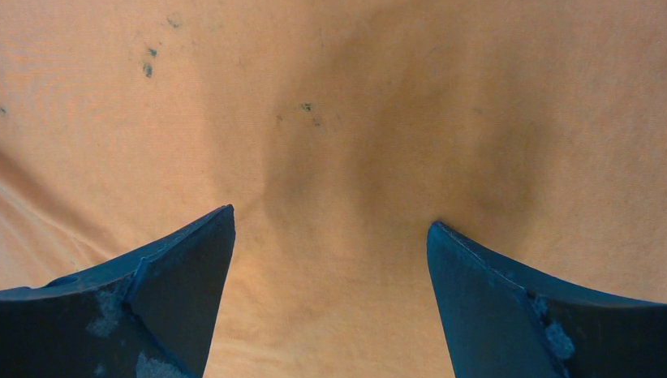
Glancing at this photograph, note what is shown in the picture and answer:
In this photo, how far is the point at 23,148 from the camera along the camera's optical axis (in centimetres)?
25.1

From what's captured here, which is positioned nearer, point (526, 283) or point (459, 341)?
point (526, 283)

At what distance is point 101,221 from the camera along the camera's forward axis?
245mm

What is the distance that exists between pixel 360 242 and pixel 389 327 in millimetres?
49

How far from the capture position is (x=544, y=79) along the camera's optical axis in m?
0.120

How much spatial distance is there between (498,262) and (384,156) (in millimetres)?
68

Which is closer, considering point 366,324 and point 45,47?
point 366,324

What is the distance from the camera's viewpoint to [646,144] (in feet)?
0.377

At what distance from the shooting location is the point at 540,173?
0.130 meters

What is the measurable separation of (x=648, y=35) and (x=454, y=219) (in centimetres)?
8.6

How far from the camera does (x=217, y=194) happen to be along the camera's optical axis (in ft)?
0.637

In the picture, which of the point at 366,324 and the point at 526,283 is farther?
the point at 366,324

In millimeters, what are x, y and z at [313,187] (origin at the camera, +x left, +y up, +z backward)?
(10, 1, -169)

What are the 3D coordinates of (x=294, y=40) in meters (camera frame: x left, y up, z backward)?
(0.016, 0.063, -0.149)

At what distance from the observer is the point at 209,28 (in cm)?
16.3

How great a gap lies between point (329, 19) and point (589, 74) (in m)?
0.095

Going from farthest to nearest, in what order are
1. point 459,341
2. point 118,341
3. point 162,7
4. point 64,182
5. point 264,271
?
point 64,182 > point 264,271 > point 162,7 > point 459,341 > point 118,341

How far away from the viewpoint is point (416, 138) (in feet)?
0.468

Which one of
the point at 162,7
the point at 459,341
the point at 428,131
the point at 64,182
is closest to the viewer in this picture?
the point at 459,341

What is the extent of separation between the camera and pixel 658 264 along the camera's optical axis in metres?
0.125

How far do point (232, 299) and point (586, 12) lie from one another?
0.219m

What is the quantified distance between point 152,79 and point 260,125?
0.069m

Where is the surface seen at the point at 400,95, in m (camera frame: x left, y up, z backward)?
(-0.027, 0.037, -0.140)
